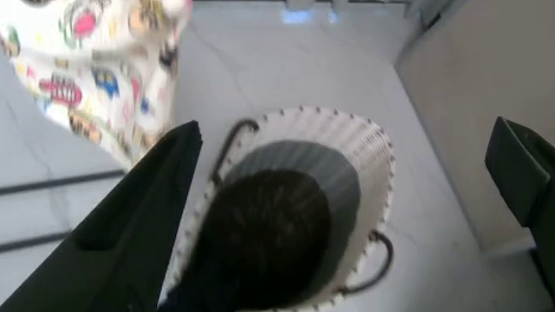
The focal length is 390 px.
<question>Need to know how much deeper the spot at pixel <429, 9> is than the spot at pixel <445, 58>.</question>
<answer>0.34 m</answer>
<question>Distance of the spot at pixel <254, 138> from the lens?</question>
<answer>0.84 m</answer>
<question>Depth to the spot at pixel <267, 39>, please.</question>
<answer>1.43 m</answer>
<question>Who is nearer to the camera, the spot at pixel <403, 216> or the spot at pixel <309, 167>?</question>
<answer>the spot at pixel <309, 167></answer>
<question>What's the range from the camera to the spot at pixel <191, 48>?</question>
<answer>1.33 m</answer>
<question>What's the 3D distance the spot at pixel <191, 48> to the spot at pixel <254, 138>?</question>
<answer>0.63 m</answer>
